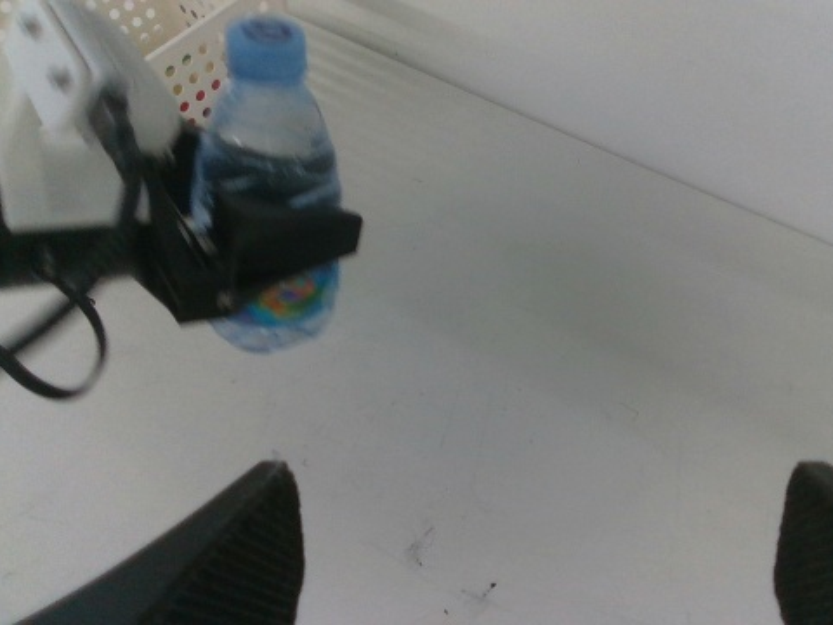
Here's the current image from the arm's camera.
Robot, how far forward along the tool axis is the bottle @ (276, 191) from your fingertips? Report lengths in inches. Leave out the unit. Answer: 8.7
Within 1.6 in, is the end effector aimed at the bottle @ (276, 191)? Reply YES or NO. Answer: NO
